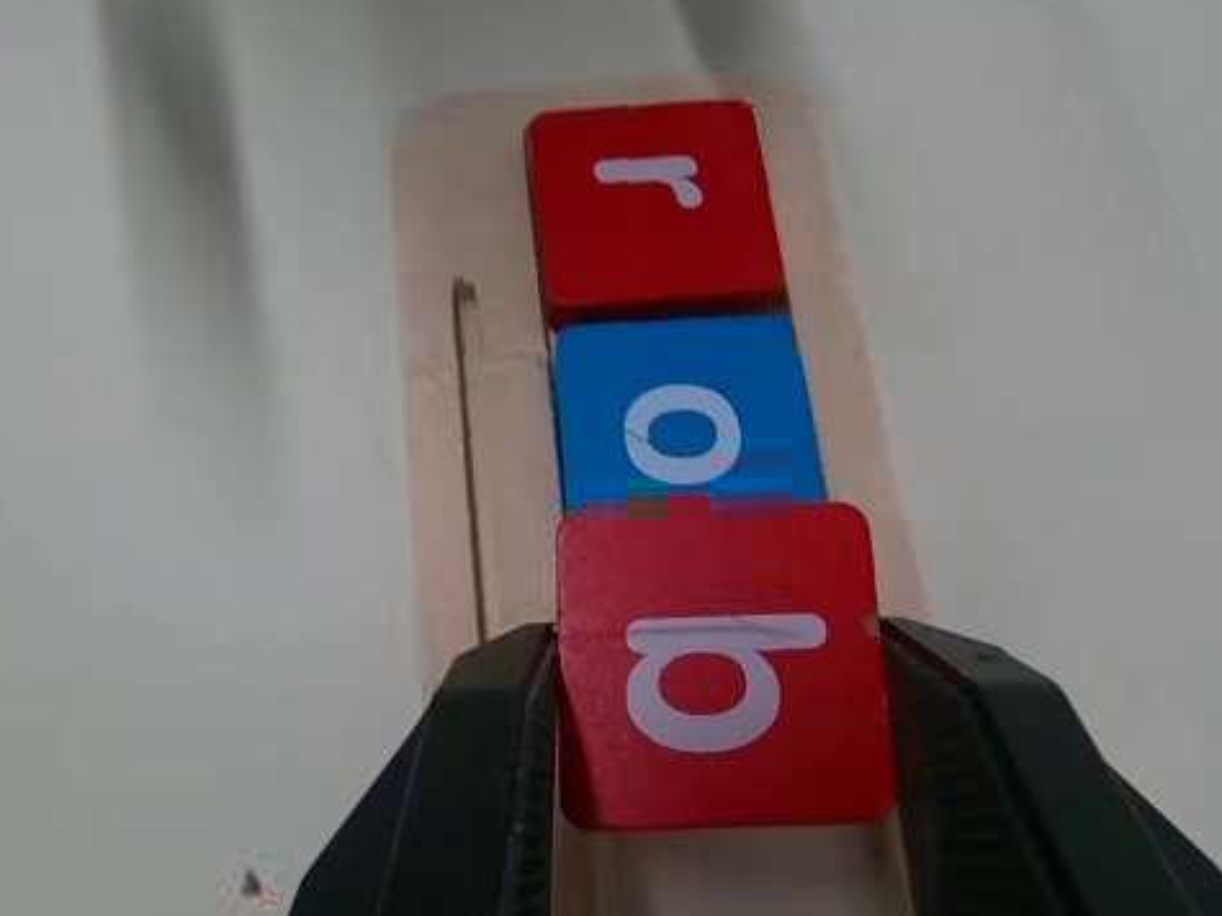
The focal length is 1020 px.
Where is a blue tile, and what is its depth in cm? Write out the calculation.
Position in the image: (670, 405)
Edges: (558, 421), (810, 406)
Size in the image = √((810 − 558)² + (421 − 406)²) = 252 px
True size ≈ 2.8 cm
Depth = focal length × true size / size in the image = 1020 × 2.8 / 252 = 11.3 cm
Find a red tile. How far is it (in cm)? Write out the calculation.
Position in the image: (647, 194)
Edges: (535, 221), (769, 201)
Size in the image = √((769 − 535)² + (221 − 201)²) = 235 px
True size ≈ 2.8 cm
Depth = focal length × true size / size in the image = 1020 × 2.8 / 235 = 12.2 cm
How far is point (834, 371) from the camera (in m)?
0.133
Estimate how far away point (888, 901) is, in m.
0.103
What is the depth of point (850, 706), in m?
0.092
